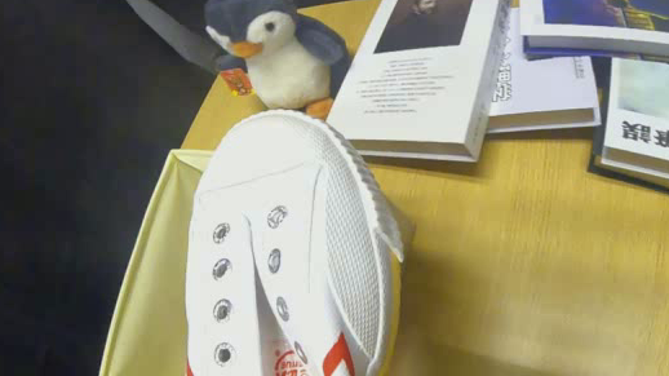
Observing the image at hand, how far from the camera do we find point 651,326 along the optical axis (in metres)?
0.266

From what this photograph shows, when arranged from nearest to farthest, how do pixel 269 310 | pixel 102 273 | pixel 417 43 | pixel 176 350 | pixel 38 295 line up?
1. pixel 269 310
2. pixel 176 350
3. pixel 417 43
4. pixel 38 295
5. pixel 102 273

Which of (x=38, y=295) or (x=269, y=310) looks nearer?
(x=269, y=310)

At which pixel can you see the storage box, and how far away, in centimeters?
(149, 297), 35.8 centimeters

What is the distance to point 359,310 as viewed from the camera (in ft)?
0.419

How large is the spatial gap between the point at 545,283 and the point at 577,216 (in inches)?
3.10

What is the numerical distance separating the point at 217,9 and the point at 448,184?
1.066 ft

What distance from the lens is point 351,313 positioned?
0.127 meters

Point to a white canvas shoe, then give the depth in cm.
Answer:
(286, 273), 13.7 cm

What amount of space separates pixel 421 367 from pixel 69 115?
899mm

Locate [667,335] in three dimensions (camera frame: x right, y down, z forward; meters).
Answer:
(0.281, 0.133, 0.255)

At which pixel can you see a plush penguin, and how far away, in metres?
(273, 52), 0.453 metres

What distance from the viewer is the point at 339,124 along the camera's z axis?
1.433 feet

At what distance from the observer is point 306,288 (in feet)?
0.428

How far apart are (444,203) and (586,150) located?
160 millimetres

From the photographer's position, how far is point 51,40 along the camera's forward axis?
2.364ft

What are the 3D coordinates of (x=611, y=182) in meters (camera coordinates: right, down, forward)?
(0.260, -0.014, 0.341)

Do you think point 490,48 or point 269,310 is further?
point 490,48

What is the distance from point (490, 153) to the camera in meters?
0.416

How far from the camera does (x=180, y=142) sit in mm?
1045
